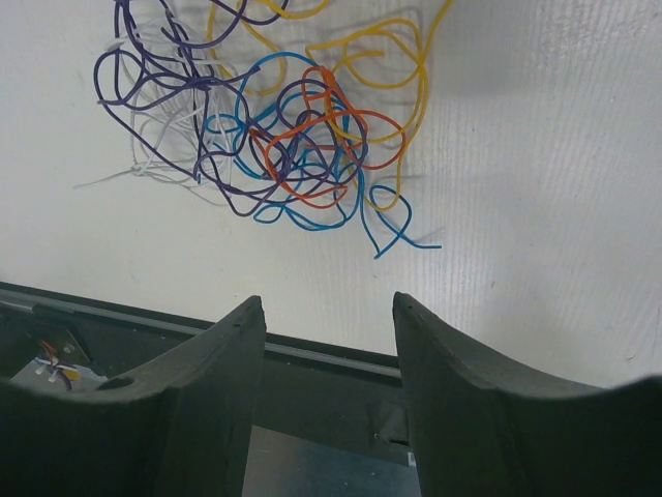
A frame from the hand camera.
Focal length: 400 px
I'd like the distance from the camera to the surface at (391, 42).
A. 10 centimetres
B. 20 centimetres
B. 20 centimetres
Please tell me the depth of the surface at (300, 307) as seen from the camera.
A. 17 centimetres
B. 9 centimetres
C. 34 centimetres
C. 34 centimetres
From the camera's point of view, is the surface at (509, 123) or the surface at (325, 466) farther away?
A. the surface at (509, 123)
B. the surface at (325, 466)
B. the surface at (325, 466)
